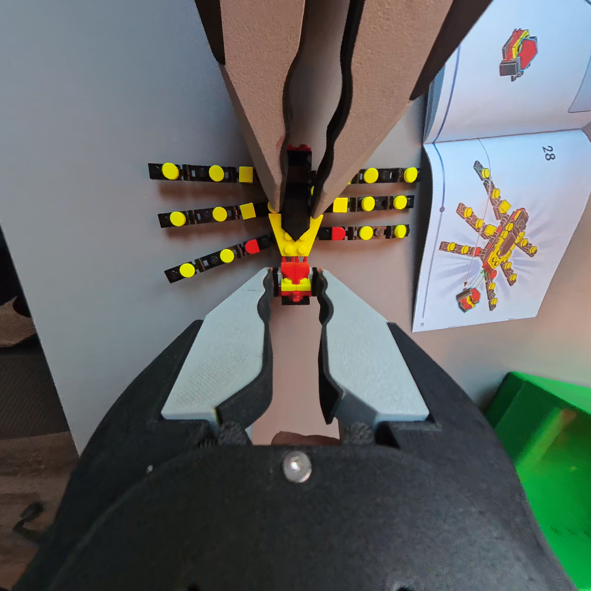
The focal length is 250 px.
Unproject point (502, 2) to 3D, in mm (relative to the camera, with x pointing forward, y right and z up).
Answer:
(122, 102, 145)

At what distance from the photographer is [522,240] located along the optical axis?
0.556 ft

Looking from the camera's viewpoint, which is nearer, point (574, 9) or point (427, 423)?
point (427, 423)

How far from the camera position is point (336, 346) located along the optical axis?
83mm

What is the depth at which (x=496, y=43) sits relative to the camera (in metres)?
0.127

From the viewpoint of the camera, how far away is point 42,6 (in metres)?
0.120

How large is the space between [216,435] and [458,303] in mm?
192

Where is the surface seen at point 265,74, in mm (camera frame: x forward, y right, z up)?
(83, -10, 74)

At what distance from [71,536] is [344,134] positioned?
5.16 inches

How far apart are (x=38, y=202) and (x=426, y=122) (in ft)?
0.769

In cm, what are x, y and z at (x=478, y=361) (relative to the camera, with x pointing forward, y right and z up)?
(20.9, 15.4, -5.5)

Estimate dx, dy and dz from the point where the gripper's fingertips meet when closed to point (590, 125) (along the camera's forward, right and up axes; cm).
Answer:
(0.6, 18.9, 9.4)

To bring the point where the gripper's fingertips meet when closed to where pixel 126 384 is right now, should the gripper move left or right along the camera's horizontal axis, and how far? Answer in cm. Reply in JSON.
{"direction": "left", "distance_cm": 12.8}

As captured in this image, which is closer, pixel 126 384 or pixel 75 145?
pixel 75 145

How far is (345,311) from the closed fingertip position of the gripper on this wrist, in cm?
6.0

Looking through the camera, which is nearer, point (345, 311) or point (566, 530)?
point (345, 311)

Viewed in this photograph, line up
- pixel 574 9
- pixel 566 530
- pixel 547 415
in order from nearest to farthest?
pixel 574 9
pixel 547 415
pixel 566 530

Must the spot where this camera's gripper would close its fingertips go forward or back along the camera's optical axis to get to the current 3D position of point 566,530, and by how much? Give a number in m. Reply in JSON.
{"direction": "forward", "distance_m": 0.141}

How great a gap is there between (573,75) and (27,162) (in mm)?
305

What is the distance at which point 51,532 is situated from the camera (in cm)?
4.4

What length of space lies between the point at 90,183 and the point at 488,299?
0.918ft

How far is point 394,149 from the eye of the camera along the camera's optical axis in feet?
0.504

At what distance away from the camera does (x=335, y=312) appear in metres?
0.099

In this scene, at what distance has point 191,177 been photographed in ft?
0.455

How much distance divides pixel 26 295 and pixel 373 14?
232 millimetres

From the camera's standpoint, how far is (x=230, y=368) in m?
0.075

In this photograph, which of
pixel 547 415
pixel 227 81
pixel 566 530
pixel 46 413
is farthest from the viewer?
pixel 566 530
